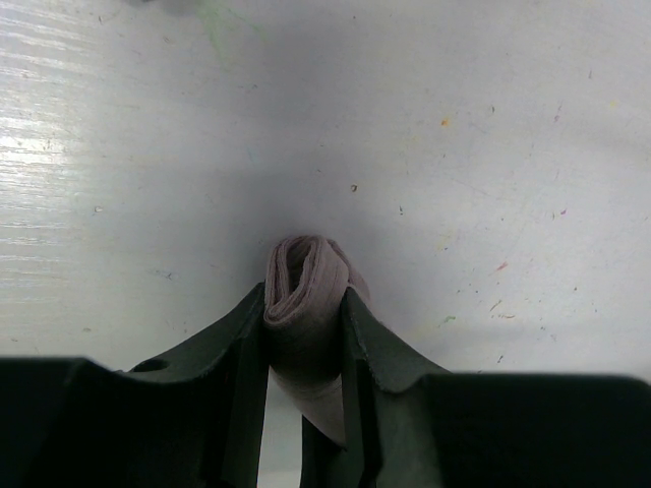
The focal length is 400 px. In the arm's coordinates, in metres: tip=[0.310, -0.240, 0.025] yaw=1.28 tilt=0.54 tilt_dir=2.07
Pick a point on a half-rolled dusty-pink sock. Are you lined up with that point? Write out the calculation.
Half-rolled dusty-pink sock: pixel (310, 273)
Where the gripper would land: (308, 293)
Gap right in the image ≈ -0.002 m
Gap up in the image ≈ 0.015 m
Image right, in the arm's axes = (cos(yaw), sin(yaw)) = (cos(1.28), sin(1.28)) = (0.287, 0.958)
Image up, in the arm's axes = (-sin(yaw), cos(yaw)) = (-0.958, 0.287)
Move = gap right × image right + gap up × image up = -0.002 × (0.287, 0.958) + 0.015 × (-0.958, 0.287) = (-0.015, 0.002) m
New position = tip + move = (0.310, -0.240) + (-0.015, 0.002) = (0.295, -0.238) m
Length of the move = √((-0.015)² + 0.002²) = 0.015 m
Lined up (within 0.02 m)? 0.015 < 0.02, so yes
